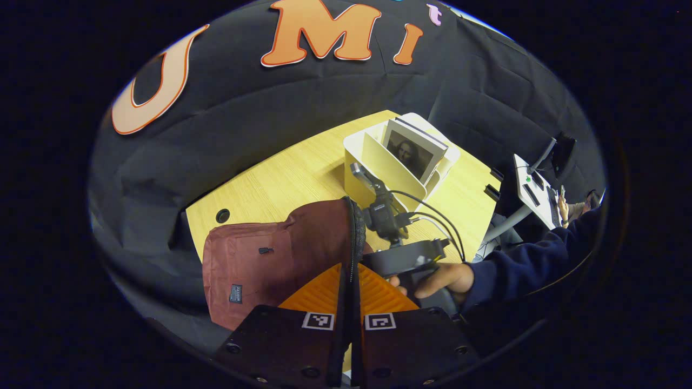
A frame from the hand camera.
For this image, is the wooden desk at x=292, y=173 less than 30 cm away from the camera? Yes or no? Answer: No.
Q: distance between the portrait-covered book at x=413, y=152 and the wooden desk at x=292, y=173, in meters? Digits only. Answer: 0.401
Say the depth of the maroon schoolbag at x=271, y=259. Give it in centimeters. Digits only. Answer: 33.1
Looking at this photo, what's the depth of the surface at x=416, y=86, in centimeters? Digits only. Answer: 79.2
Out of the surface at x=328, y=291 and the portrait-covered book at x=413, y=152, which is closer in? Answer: surface at x=328, y=291
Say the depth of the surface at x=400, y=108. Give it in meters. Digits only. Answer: 0.943
